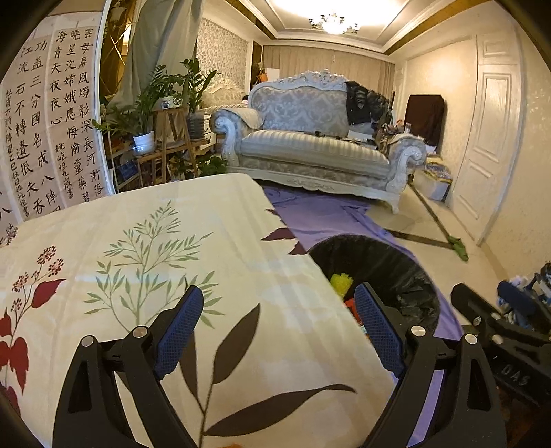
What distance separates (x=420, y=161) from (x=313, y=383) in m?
1.897

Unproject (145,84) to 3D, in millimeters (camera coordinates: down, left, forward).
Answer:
(-1040, 936, 992)

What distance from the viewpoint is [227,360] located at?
0.154 metres

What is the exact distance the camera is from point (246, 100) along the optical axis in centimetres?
354.4

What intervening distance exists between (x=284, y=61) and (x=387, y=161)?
4982mm

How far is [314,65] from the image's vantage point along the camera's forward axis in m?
4.253

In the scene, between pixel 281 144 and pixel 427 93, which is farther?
pixel 427 93

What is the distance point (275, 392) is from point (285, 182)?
174.3 centimetres

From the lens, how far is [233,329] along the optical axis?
0.181 meters

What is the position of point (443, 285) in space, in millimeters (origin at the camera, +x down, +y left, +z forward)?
(343, -1058, 1023)

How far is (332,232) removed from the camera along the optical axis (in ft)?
4.555

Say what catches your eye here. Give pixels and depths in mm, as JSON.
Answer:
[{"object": "leaf-print tablecloth", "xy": [138, 248], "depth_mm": 255}]

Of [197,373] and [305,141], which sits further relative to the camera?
[305,141]

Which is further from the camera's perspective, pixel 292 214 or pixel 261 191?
pixel 292 214

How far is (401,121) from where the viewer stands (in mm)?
3487

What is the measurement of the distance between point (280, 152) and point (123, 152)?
126.0 cm

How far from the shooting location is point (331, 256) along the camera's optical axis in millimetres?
430

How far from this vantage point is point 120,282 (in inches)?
7.97
